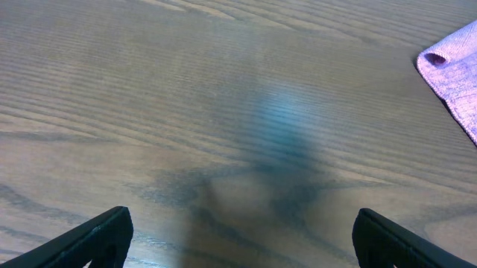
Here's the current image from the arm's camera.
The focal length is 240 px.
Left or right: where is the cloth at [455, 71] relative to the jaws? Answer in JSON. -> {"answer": "right"}
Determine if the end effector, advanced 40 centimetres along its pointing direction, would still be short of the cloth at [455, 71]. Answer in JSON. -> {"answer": false}
